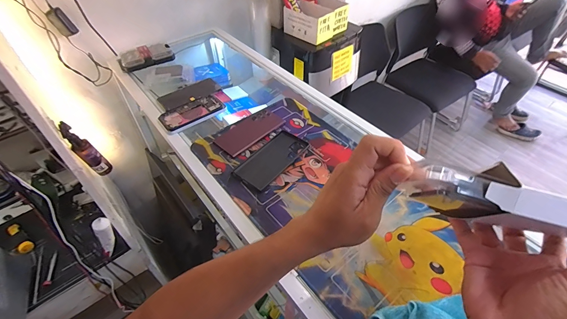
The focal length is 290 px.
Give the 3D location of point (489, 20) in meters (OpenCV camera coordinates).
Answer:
(1.299, -0.875, 1.823)

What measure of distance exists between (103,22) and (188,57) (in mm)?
273

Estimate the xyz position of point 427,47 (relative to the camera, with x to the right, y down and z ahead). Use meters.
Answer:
(1.012, -0.784, 2.030)

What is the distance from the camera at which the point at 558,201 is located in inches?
8.99

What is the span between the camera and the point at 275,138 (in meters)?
0.660

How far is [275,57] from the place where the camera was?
1.144 m

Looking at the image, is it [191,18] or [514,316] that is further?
[191,18]

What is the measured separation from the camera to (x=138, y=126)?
104.9 centimetres

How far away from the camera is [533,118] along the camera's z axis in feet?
7.303

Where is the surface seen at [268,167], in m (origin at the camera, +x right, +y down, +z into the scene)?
(-0.031, 0.016, 0.596)

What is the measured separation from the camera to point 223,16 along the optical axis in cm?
114.0

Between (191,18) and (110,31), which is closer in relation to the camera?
(110,31)

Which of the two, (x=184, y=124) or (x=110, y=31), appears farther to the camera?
(x=110, y=31)

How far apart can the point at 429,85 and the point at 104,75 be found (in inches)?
71.28

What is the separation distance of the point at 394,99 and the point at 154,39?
132.9 cm

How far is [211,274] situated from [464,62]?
6.926 feet

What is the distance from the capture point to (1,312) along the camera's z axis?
0.602 meters

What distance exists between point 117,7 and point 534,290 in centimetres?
115.7

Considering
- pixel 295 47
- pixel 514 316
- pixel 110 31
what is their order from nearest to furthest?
pixel 514 316 < pixel 110 31 < pixel 295 47

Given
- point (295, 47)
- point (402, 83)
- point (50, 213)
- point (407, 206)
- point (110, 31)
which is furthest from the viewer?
point (402, 83)

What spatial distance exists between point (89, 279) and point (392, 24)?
188.9 centimetres

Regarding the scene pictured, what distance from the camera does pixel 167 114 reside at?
708 millimetres

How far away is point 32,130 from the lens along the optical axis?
73.3 cm
